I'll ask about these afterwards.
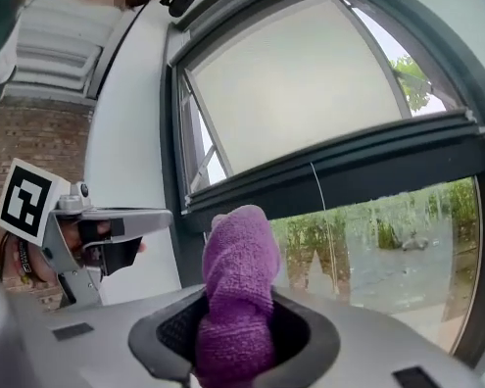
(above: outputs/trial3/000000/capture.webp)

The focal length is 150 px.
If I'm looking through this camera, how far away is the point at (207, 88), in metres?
0.660 metres
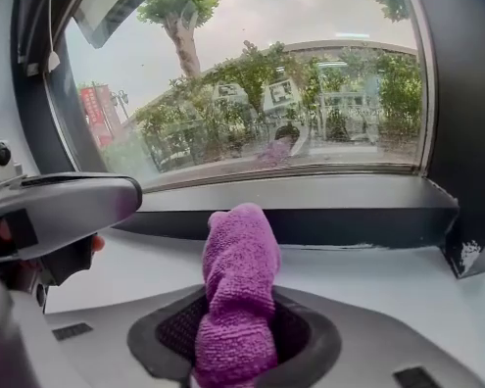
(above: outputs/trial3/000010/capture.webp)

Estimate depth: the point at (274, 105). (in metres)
0.171 metres
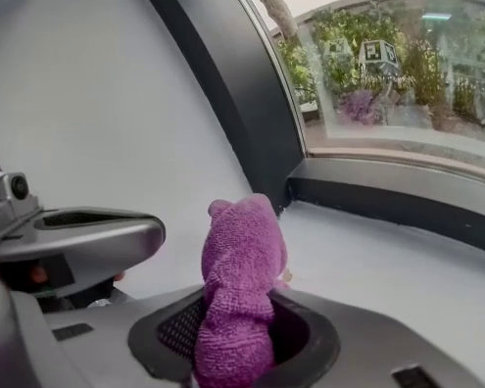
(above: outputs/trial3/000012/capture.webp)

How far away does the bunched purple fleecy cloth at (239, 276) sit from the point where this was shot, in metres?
0.064 metres
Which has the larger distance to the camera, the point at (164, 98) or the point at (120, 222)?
the point at (164, 98)
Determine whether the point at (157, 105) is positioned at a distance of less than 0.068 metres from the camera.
no
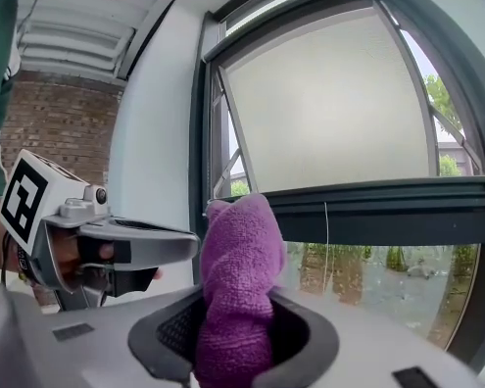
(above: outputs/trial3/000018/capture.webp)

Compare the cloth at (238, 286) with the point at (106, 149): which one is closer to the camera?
the cloth at (238, 286)
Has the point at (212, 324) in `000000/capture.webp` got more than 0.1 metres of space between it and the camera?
no
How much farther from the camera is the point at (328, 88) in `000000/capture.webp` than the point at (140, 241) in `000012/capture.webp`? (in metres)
0.355 metres
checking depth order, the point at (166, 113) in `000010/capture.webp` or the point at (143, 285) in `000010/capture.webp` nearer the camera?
the point at (143, 285) in `000010/capture.webp`
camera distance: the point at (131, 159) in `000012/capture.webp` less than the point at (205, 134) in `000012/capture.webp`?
yes
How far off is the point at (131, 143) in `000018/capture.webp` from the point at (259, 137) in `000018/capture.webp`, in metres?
0.515 metres
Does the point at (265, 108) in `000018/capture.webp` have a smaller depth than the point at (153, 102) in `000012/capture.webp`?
no
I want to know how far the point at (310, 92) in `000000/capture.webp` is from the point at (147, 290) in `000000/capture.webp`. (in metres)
0.851 metres
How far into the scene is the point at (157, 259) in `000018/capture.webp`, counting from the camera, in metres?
0.106 metres
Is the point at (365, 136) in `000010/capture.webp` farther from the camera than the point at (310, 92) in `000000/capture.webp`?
no
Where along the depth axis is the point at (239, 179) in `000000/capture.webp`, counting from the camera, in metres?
0.355 metres
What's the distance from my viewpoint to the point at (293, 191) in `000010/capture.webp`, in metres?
0.148 metres
